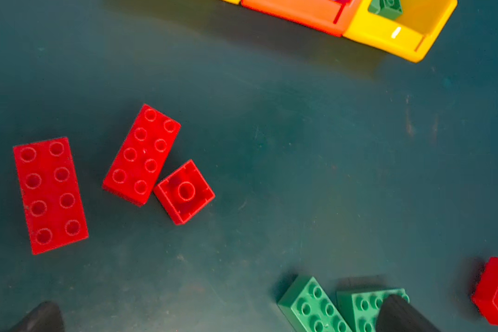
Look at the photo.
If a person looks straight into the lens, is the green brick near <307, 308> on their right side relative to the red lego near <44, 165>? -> no
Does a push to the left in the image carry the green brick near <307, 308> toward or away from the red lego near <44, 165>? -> toward
